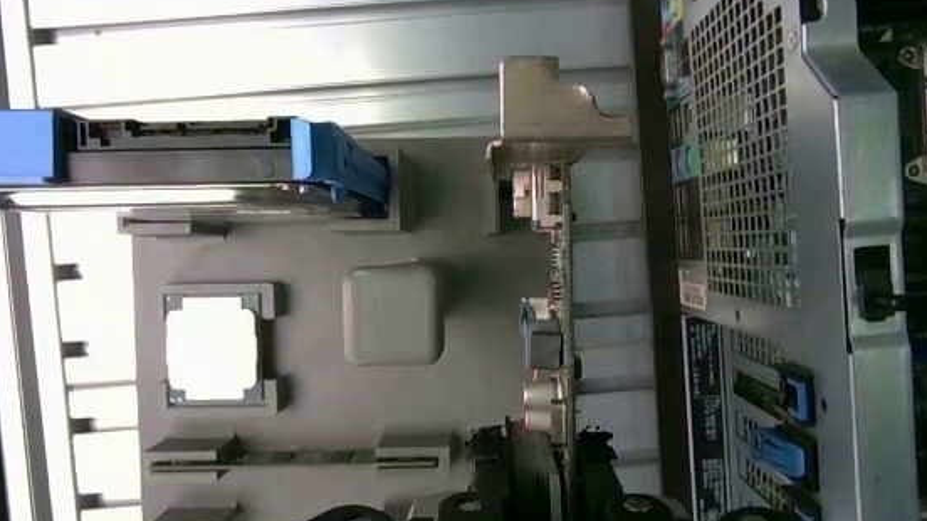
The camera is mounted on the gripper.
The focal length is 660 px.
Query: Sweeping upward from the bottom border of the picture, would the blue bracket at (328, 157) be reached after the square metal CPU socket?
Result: yes
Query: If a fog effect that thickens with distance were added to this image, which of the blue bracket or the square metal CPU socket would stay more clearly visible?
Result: the blue bracket
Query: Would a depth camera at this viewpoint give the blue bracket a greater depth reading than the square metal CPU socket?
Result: no
